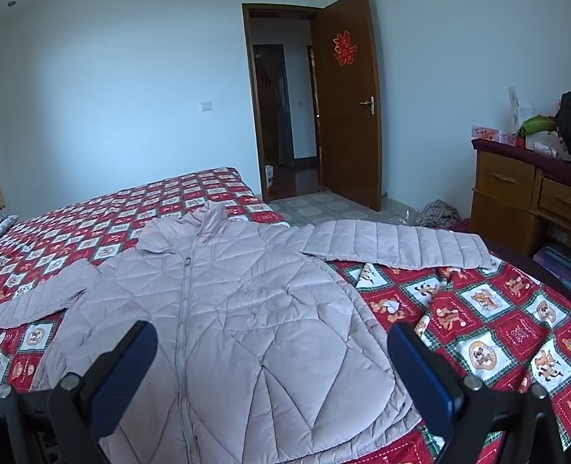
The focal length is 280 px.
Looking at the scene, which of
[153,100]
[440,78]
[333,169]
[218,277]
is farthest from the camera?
[333,169]

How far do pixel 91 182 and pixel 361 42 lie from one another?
99.59 inches

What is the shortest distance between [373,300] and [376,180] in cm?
207.8

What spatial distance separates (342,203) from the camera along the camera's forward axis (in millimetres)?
2696

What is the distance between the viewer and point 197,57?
6.370 feet

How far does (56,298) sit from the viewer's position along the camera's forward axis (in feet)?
1.200

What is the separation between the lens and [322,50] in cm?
233.5

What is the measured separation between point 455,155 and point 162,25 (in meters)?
2.463

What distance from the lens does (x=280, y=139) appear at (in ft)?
13.236

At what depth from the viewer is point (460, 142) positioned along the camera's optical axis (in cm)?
148.2

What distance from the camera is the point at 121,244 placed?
64.1 cm

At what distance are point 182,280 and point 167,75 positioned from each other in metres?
2.178

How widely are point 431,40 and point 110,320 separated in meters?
2.166

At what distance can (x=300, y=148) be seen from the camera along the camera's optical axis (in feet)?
14.022

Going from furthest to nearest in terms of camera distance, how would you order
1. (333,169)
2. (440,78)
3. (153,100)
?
1. (333,169)
2. (153,100)
3. (440,78)

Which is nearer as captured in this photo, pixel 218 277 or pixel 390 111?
pixel 218 277

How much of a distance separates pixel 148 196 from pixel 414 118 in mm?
1837

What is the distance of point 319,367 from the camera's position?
241 mm

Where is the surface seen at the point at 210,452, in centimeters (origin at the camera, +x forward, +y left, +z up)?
(17.2, 6.0, -18.2)

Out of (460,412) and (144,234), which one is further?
(144,234)

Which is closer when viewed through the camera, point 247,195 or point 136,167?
point 247,195

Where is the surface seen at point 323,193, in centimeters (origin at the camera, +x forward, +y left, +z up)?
(304.2, -42.0, 42.7)

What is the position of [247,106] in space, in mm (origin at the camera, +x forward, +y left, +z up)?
(2299, 323, 1124)
